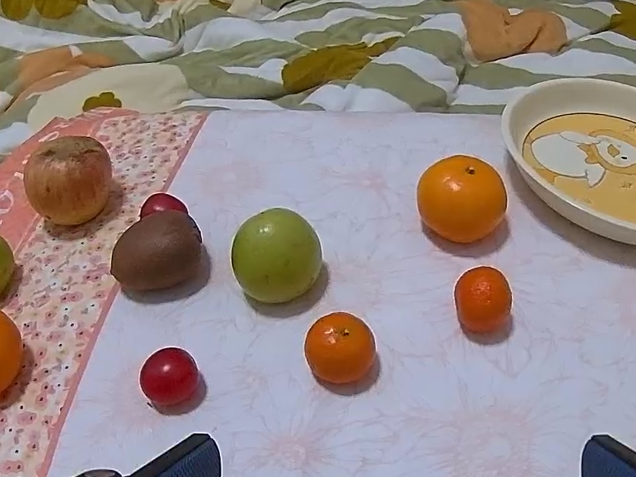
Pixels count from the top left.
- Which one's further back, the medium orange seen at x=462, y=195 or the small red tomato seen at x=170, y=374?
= medium orange
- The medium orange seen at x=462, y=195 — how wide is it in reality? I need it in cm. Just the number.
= 5.7
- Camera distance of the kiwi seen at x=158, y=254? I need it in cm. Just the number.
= 32.3
